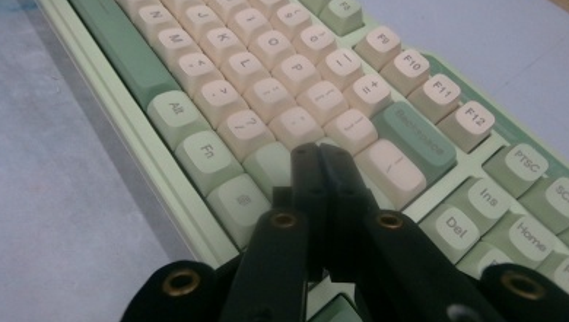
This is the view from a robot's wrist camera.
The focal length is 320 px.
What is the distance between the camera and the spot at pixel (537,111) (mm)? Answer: about 206 millimetres
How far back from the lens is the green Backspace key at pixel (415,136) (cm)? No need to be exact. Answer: about 13 centimetres
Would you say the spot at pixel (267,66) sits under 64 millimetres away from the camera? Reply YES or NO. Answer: NO
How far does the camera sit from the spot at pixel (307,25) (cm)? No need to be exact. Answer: about 16 centimetres
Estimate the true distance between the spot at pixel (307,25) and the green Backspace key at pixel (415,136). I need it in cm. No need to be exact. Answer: about 8 centimetres
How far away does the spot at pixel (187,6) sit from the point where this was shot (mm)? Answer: about 157 millimetres
